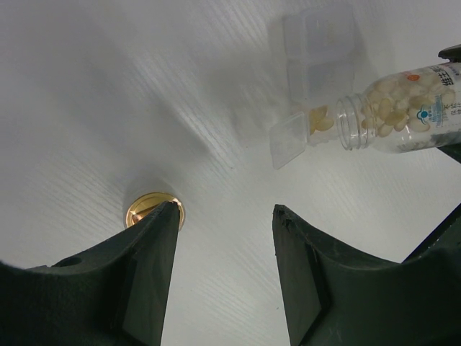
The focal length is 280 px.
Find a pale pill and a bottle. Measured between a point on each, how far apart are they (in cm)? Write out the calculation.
Pale pill: at (416, 125), depth ≈ 16.3 cm
Bottle: at (408, 111), depth ≈ 16.3 cm
Offset in the image plane ≈ 1.0 cm
Depth offset = 16.3 - 16.3 = 0.0 cm
Distance = sqrt(offset in the image plane^2 + depth offset^2) = sqrt(1.0^2 + 0.0^2) = 1.0 cm
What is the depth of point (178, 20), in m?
0.161
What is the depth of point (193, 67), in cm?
17.2
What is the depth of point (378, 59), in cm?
22.2
